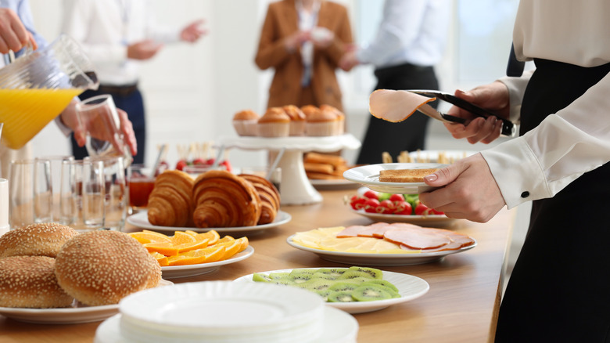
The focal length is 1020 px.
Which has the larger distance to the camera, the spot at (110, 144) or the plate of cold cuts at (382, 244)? the spot at (110, 144)
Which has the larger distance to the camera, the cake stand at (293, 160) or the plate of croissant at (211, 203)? the cake stand
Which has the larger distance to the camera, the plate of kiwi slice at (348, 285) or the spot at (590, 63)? the spot at (590, 63)
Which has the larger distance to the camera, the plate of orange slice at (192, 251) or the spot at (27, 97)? the spot at (27, 97)
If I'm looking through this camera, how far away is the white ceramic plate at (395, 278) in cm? 132 centimetres
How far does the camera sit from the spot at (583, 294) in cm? 151 centimetres
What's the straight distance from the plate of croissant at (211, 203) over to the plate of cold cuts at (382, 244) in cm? 34 centimetres
